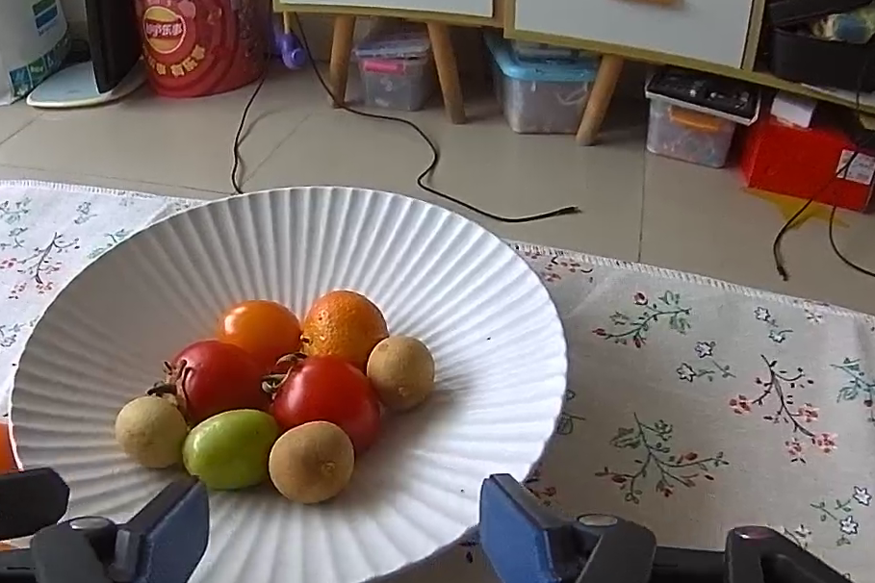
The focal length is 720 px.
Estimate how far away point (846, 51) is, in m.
0.778
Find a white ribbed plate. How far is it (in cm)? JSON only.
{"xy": [443, 279], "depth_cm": 29.6}
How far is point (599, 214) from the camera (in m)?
0.960
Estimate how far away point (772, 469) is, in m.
0.247
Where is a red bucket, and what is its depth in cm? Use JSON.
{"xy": [202, 31], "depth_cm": 122.6}
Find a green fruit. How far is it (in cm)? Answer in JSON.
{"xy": [223, 448], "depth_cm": 22.9}
